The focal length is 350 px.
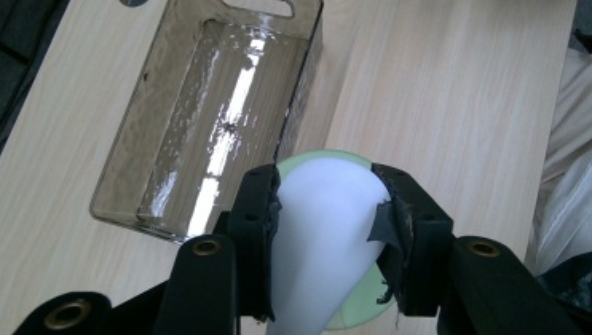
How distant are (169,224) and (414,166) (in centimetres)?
27.3

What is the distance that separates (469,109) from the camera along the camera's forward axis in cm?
37.5

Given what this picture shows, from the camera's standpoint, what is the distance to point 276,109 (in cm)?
39.4

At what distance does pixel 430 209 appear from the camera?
0.08m

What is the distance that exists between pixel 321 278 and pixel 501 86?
377 millimetres

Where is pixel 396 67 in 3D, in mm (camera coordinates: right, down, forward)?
(113, -112, 392)

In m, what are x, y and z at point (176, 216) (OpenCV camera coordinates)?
(-0.133, 0.054, 0.382)

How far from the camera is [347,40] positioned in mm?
404

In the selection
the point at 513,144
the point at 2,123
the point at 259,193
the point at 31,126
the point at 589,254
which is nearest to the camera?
the point at 259,193

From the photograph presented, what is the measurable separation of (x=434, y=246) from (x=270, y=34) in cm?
38.3

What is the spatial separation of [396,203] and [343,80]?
1.056 feet

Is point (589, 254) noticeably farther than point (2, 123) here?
No

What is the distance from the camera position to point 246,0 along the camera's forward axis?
39.1cm

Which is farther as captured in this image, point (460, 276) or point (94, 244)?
point (94, 244)

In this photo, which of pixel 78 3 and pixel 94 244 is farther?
pixel 78 3

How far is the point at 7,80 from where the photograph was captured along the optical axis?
1152 mm

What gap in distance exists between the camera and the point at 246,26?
417mm

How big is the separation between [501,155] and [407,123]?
102 millimetres

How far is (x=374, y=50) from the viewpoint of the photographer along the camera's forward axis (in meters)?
0.40

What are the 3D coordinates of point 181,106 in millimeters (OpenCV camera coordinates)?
(-134, -72, 405)

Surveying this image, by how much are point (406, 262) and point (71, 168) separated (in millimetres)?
440

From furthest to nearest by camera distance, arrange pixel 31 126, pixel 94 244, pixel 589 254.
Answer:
pixel 31 126 > pixel 94 244 > pixel 589 254

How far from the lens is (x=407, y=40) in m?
0.40
